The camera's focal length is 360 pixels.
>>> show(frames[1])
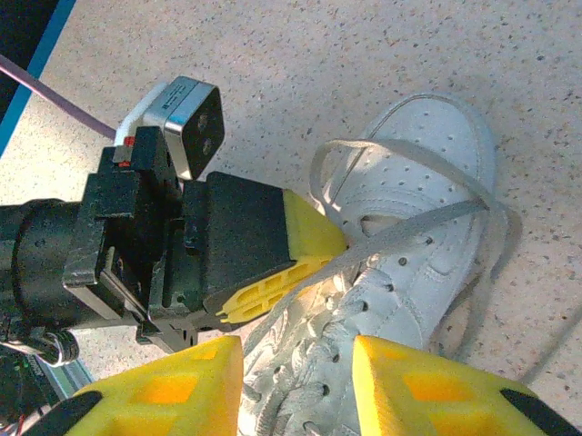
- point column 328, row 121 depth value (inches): 10.3
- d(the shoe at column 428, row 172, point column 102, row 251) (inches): 5.4
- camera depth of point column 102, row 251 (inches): 4.3
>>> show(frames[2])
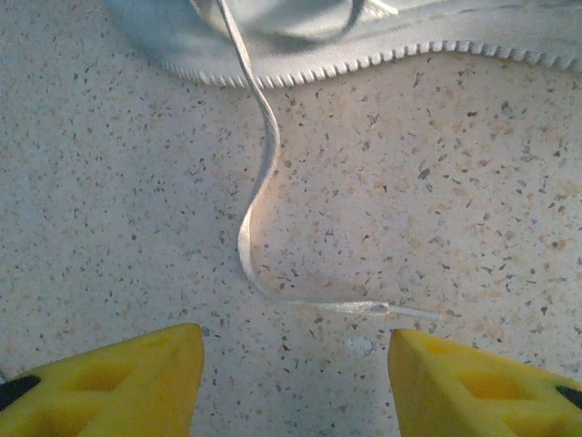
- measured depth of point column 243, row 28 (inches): 6.9
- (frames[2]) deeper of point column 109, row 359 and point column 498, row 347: point column 498, row 347
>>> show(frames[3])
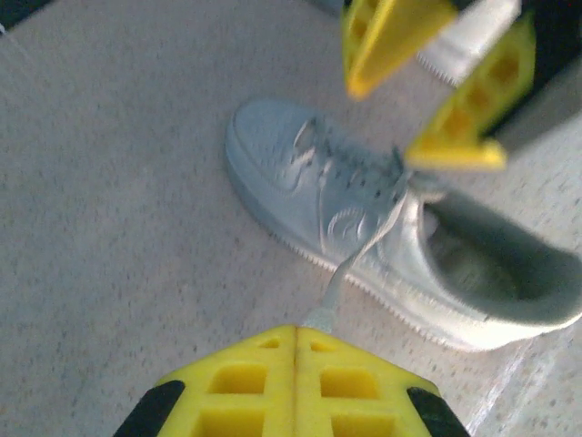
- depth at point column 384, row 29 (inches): 6.0
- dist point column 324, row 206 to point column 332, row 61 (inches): 8.1
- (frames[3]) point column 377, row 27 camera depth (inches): 5.9
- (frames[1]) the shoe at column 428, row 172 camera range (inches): 6.5
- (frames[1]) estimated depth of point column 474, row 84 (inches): 8.7
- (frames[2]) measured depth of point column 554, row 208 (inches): 4.9
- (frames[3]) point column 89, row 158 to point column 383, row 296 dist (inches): 12.3
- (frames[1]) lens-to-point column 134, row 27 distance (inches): 15.0
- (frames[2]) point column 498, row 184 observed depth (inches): 5.2
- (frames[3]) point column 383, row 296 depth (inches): 10.4
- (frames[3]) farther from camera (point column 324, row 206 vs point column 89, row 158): point column 89, row 158
